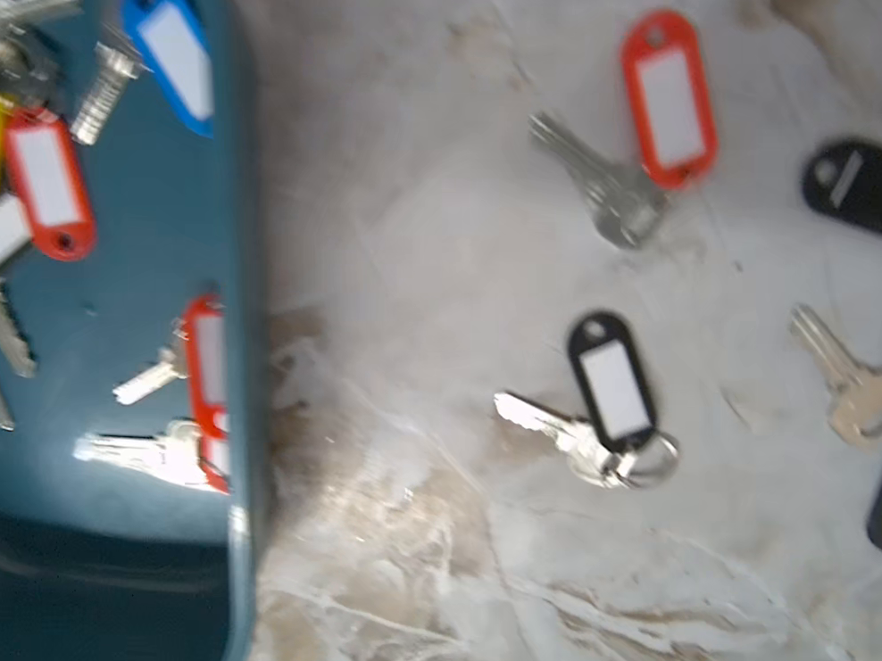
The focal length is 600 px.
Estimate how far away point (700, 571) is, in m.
0.229
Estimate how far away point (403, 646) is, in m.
0.255
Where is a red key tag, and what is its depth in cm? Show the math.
Location: (661, 48)
Edges: (630, 107), (707, 92)
Size in pixels = √((707 − 630)² + (107 − 92)²) = 78 px
Actual size ≈ 2.3 cm
Distance from the camera = focal length × actual size / size in pixels = 600 × 2.3 / 78 = 17.7 cm
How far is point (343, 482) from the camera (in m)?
0.238
